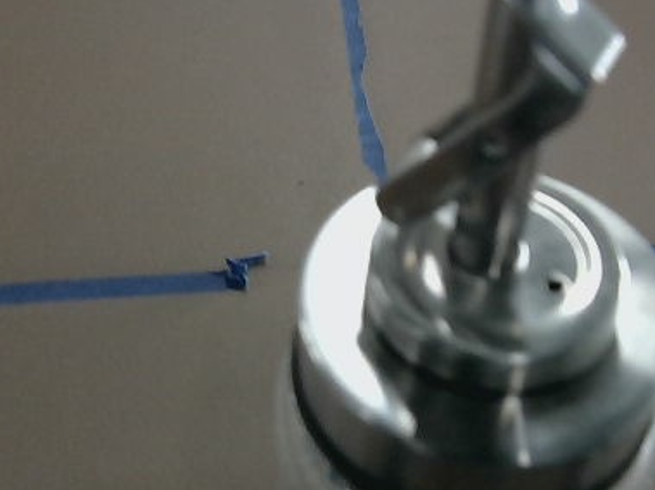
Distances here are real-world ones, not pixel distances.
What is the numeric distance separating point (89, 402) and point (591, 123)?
0.26 m

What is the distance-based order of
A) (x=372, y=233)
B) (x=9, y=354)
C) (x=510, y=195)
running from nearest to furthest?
(x=510, y=195)
(x=372, y=233)
(x=9, y=354)

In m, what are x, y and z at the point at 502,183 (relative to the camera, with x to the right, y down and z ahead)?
(0.022, -0.008, 0.101)

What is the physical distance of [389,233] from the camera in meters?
0.12

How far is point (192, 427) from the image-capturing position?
0.27m

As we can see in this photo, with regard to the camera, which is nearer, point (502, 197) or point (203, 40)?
point (502, 197)

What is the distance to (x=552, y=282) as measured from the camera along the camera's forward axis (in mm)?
118

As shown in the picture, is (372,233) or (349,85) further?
(349,85)

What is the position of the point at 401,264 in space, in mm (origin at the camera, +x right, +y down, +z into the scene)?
(11, 3, 119)

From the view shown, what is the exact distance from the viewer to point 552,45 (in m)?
0.09

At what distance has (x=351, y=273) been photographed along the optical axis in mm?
124

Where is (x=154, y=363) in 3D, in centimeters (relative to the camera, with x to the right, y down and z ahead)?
(-6.1, 4.2, 29.1)

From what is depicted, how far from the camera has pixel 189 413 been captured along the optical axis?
0.28 meters

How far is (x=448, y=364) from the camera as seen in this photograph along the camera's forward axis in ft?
0.38

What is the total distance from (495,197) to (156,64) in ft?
1.08

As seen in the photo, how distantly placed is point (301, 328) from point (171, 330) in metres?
0.18

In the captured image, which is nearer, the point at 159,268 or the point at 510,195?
the point at 510,195

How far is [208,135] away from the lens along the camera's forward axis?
14.60 inches

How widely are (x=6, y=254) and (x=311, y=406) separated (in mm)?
234

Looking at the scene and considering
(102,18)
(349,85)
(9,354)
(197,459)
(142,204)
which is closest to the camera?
(197,459)

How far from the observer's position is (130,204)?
34.3cm

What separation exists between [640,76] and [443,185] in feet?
1.14
